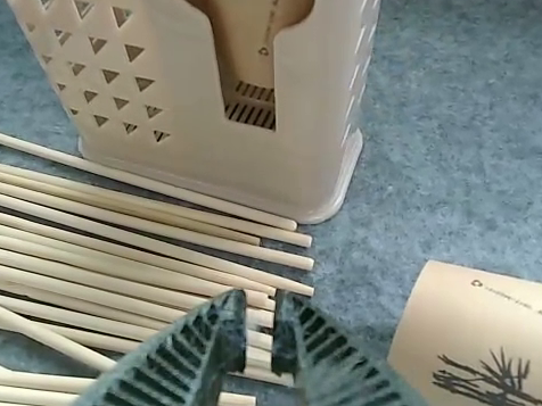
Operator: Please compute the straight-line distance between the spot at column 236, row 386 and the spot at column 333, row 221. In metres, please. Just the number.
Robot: 0.088
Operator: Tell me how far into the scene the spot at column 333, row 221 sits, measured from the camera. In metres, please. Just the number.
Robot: 0.243
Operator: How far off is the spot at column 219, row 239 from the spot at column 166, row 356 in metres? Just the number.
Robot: 0.133
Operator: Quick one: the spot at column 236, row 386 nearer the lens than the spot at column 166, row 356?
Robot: no
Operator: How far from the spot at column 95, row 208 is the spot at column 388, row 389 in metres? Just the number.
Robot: 0.189
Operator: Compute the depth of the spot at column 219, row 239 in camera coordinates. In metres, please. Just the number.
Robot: 0.234
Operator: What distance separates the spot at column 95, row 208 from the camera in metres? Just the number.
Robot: 0.246
